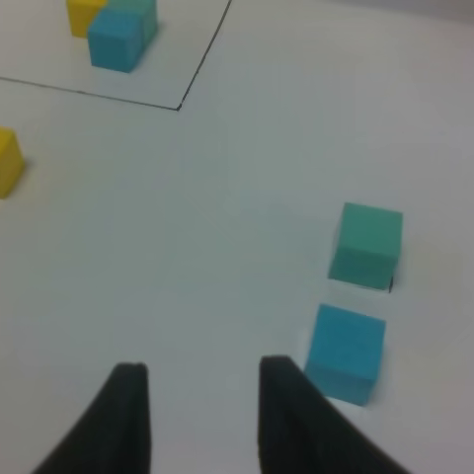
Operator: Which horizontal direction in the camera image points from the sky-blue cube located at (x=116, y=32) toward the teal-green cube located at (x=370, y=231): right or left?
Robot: Right.
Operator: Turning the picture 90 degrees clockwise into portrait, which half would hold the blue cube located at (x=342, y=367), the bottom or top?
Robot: Bottom.
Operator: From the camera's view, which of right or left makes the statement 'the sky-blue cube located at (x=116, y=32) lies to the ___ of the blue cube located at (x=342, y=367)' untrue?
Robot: Right.
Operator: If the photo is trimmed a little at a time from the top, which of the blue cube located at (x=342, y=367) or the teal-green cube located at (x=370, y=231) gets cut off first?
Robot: The teal-green cube.
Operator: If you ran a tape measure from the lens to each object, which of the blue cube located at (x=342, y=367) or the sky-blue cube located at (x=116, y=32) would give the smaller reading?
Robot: The blue cube.
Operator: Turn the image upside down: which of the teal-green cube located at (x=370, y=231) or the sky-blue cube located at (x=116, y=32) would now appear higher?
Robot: The teal-green cube.
